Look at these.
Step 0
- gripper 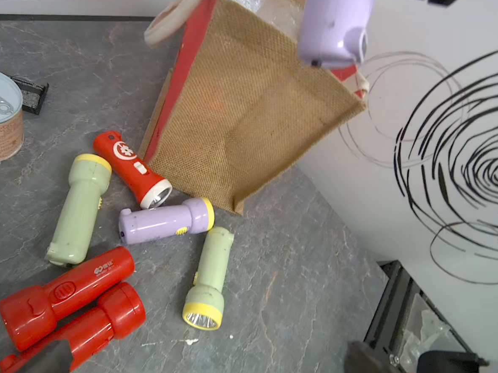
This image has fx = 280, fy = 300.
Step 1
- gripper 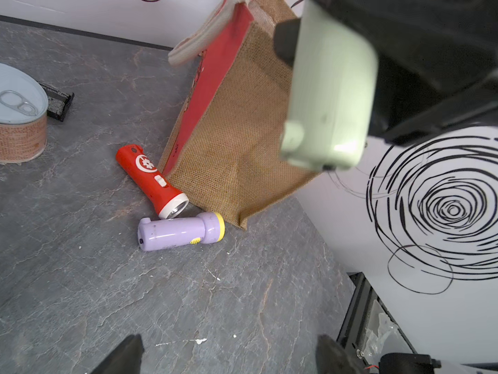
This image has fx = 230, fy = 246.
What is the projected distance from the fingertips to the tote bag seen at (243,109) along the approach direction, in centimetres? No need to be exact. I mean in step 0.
29 cm
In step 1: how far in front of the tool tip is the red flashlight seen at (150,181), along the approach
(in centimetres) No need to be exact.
25 cm
